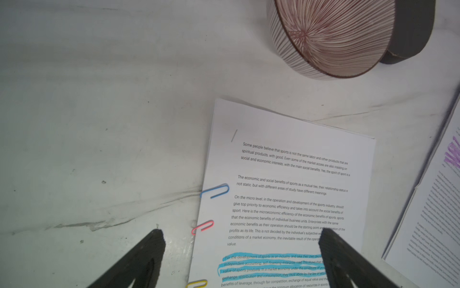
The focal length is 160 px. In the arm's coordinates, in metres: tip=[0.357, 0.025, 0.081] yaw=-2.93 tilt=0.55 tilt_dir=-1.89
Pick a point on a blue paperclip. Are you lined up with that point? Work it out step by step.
Blue paperclip: pixel (224, 185)
Spot straight below the gripper: (218, 199)
Gap right in the image ≈ 0.006 m
Gap up in the image ≈ 0.013 m
Image right, in the arm's axes = (cos(yaw), sin(yaw)) = (cos(-2.93), sin(-2.93)) = (-0.978, -0.210)
Image up, in the arm's axes = (-sin(yaw), cos(yaw)) = (0.210, -0.978)
Move = gap right * image right + gap up * image up = 0.006 * (-0.978, -0.210) + 0.013 * (0.210, -0.978) = (-0.003, -0.014) m
Goal = tip + move = (0.357, 0.025) + (-0.003, -0.014) = (0.354, 0.011) m
Length of the move = sqrt((-0.003)^2 + (-0.014)^2) = 0.014 m
Lined up (within 0.02 m)? 0.014 < 0.02, so yes
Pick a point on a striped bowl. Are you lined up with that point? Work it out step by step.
Striped bowl: pixel (331, 37)
Spot straight below the gripper: (218, 199)
Gap right in the image ≈ 0.111 m
Gap up in the image ≈ 0.151 m
Image right, in the arm's axes = (cos(yaw), sin(yaw)) = (cos(-2.93), sin(-2.93)) = (-0.978, -0.210)
Image up, in the arm's axes = (-sin(yaw), cos(yaw)) = (0.210, -0.978)
Move = gap right * image right + gap up * image up = 0.111 * (-0.978, -0.210) + 0.151 * (0.210, -0.978) = (-0.077, -0.171) m
Goal = tip + move = (0.357, 0.025) + (-0.077, -0.171) = (0.280, -0.146) m
Length of the move = sqrt((-0.077)^2 + (-0.171)^2) = 0.188 m
Lined up (within 0.02 m)? 0.188 >= 0.02, so no
